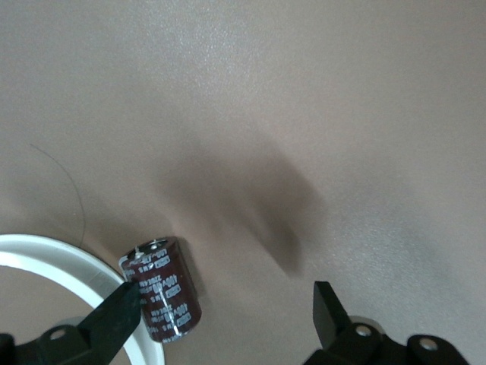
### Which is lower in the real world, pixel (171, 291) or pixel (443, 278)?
pixel (443, 278)

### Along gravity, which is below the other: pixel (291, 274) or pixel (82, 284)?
pixel (291, 274)

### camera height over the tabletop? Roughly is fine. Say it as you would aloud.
sixteen centimetres

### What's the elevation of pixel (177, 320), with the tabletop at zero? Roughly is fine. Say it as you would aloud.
three centimetres

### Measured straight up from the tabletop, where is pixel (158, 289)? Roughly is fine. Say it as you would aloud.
three centimetres

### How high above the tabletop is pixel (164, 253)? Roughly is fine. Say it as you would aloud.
two centimetres

